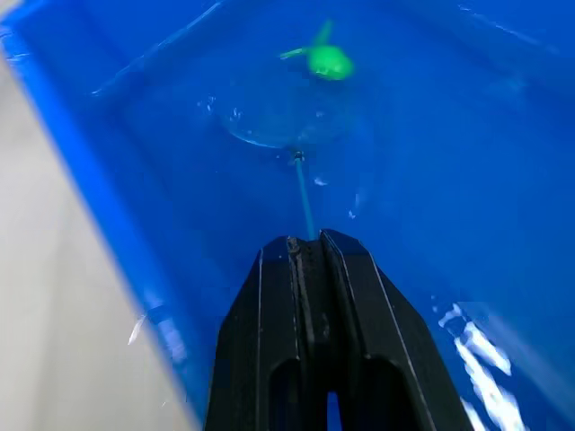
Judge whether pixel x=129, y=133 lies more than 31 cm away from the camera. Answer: No.
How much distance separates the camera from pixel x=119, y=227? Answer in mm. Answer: 103 mm.
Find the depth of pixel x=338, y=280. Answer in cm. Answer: 6.8 cm.
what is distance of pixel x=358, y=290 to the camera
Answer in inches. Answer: 2.5 in.
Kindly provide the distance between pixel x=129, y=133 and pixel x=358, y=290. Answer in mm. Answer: 150 mm.
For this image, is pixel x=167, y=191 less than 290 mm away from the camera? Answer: Yes.
